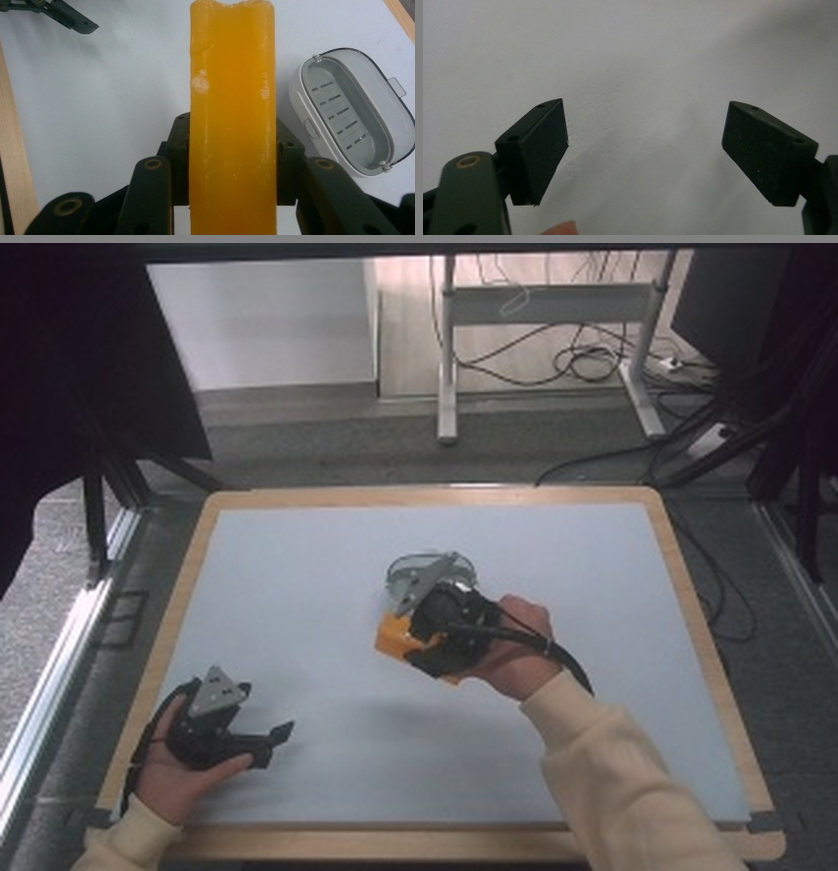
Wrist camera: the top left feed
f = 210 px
1. Which one is closer to the lens, the soap case near column 350, row 113 or the orange soap bar near column 233, row 121, in this image?
The orange soap bar
2. Which one is closer to the lens, the point at column 102, row 188 or the point at column 200, row 32, in this image?
The point at column 200, row 32
3. Which one is closer to the lens, the point at column 183, row 13 or the point at column 216, row 119, in this image?
The point at column 216, row 119
4. Which one is closer to the lens, the point at column 379, row 44 or the point at column 278, row 117, in this image?
The point at column 278, row 117
5. How far into the scene is the point at column 282, row 38, counting from the camera?
276 millimeters
6. Distance, the point at column 282, row 38 to the point at column 200, row 32?
237 millimeters
7. Give an estimate of the distance between the soap case near column 350, row 113 and the orange soap bar near column 233, row 121.
215 millimeters
